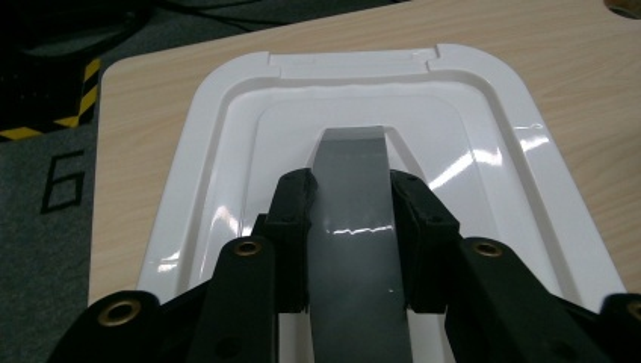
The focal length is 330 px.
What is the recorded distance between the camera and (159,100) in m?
0.295

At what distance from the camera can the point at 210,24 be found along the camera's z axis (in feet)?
4.585

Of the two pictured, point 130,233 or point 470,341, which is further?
point 130,233

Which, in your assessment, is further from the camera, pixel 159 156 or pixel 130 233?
pixel 159 156

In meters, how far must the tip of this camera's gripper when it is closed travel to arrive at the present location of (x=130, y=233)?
0.187

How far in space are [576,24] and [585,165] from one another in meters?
0.187

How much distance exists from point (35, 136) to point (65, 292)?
0.585m

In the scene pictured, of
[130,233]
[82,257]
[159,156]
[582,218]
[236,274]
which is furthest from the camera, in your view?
[82,257]

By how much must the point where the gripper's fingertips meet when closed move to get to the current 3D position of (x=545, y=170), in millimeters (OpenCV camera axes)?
(90, -13, 31)

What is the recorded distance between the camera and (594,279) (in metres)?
0.105

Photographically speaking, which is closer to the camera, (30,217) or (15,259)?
(15,259)

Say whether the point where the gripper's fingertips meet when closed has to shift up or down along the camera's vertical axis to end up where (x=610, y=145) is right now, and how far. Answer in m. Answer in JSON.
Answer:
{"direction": "up", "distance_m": 0.036}

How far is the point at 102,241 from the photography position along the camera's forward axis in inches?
8.92

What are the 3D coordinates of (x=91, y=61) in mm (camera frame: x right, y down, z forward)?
(-901, -474, 1278)

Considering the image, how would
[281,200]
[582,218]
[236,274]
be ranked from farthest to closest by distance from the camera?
[582,218], [281,200], [236,274]

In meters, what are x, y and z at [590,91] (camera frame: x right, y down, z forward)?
(0.242, -0.081, 0.293)

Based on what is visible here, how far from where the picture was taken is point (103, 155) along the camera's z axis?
0.870 feet

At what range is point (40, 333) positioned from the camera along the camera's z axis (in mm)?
768

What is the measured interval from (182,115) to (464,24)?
300mm

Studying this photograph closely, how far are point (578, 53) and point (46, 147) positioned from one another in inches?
53.47

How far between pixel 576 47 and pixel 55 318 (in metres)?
1.108

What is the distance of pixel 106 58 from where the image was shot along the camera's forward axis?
1.300 m

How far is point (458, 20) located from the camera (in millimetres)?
349

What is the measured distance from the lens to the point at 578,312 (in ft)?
0.210

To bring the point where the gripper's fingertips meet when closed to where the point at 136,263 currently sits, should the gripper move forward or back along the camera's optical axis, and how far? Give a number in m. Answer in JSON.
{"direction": "forward", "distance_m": 0.105}

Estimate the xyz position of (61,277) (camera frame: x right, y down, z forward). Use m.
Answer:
(-0.667, 0.246, 0.836)

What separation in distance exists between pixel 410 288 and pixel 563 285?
0.221 feet
